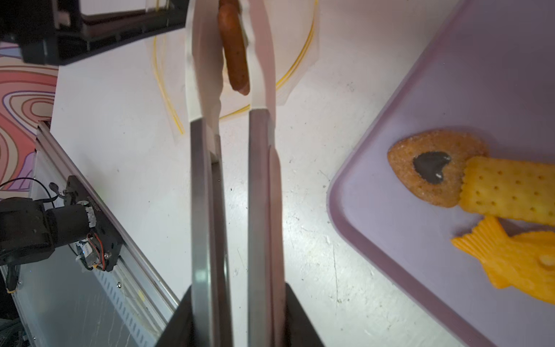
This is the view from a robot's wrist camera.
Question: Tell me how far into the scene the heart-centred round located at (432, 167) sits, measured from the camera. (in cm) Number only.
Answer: 19

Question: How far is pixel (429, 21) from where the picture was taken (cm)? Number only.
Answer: 19

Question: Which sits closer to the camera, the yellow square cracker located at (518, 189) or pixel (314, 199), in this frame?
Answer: yellow square cracker located at (518, 189)

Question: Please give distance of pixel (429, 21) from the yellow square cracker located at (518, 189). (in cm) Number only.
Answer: 12

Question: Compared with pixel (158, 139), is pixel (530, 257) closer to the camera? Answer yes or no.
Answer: Yes.

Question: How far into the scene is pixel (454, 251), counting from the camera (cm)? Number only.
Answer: 20

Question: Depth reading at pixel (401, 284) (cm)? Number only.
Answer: 22

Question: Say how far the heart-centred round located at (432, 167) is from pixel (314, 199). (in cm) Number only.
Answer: 9

